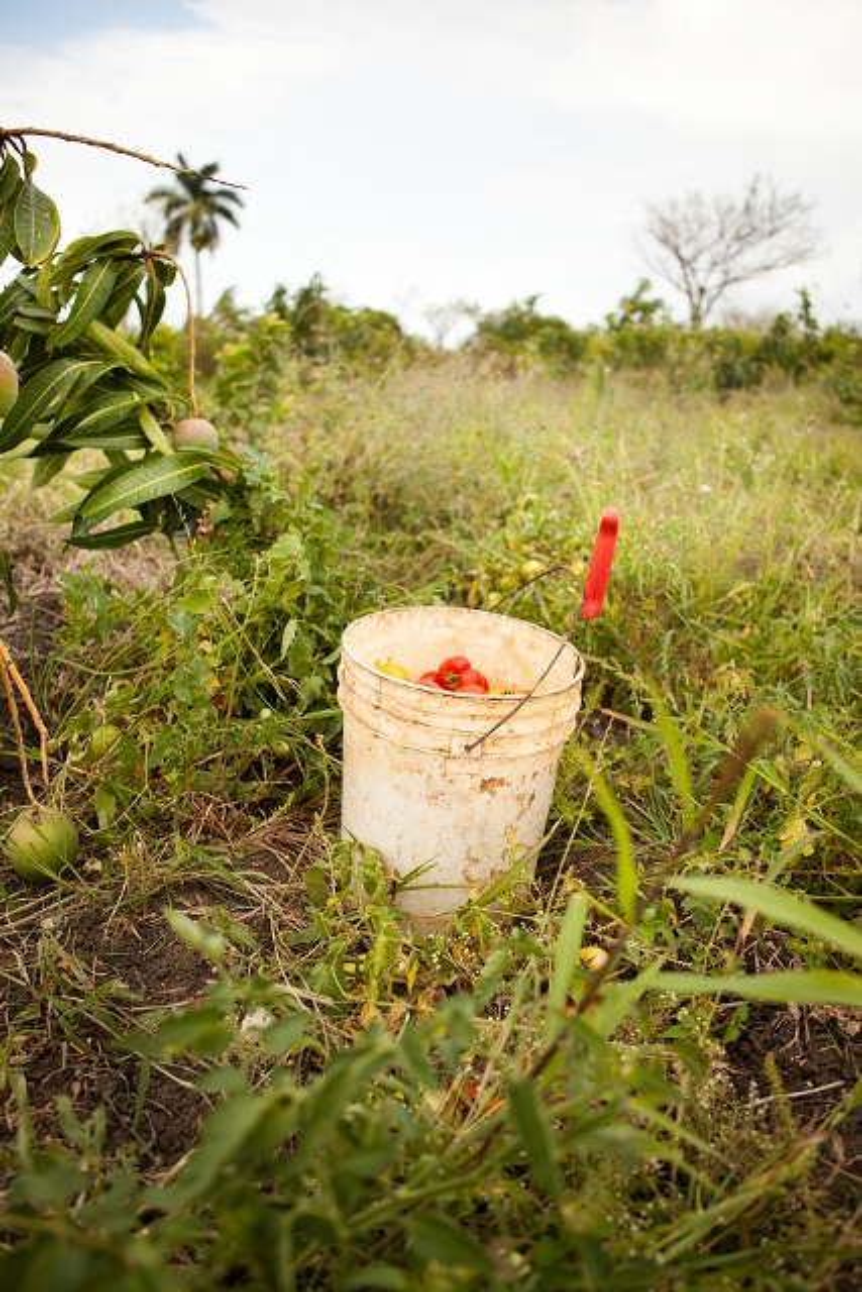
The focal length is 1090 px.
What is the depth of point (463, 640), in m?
1.614
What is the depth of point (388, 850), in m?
1.386
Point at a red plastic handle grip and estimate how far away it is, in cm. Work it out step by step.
Position in the image: (600, 564)
Endpoints: (588, 618), (612, 509)
Size in pixels = √((612 - 588)² + (618 - 509)²) = 112 px
Actual size ≈ 12.3 cm
Depth = focal length × actual size / size in pixels = 1090 × 12.3 / 112 = 119.7 cm
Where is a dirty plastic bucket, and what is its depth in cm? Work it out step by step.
Position in the image: (437, 756)
Endpoints: (433, 925), (465, 610)
Size in pixels = √((465 - 433)² + (925 - 610)²) = 317 px
Actual size ≈ 39.4 cm
Depth = focal length × actual size / size in pixels = 1090 × 39.4 / 317 = 135.5 cm
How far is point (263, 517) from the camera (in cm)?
169.1
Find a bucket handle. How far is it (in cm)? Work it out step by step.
Position in the image: (586, 602)
Endpoints: (471, 751), (618, 513)
Size in pixels = √((618 - 471)² + (751 - 513)²) = 280 px
Actual size ≈ 31.0 cm
Depth = focal length × actual size / size in pixels = 1090 × 31.0 / 280 = 120.7 cm
